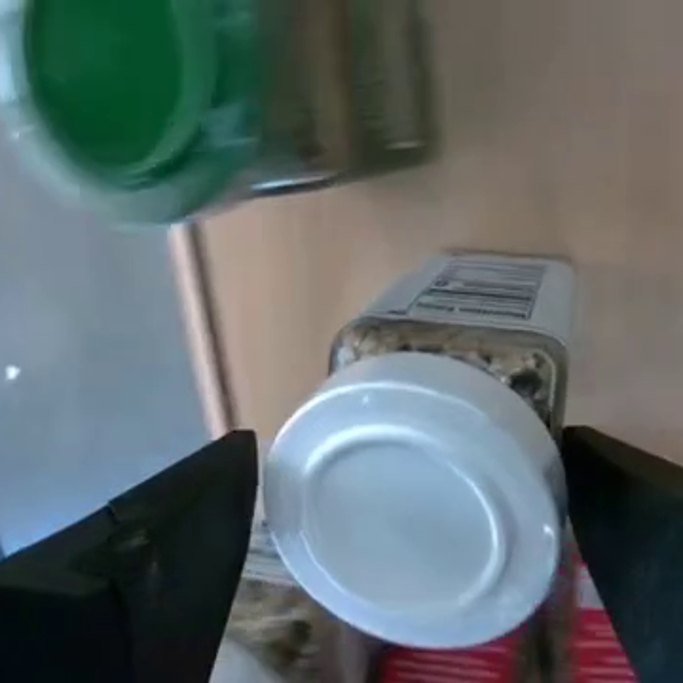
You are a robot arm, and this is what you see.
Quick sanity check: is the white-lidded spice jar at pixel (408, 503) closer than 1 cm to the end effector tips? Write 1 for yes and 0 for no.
0

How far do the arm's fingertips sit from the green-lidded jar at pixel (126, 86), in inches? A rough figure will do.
3 in.

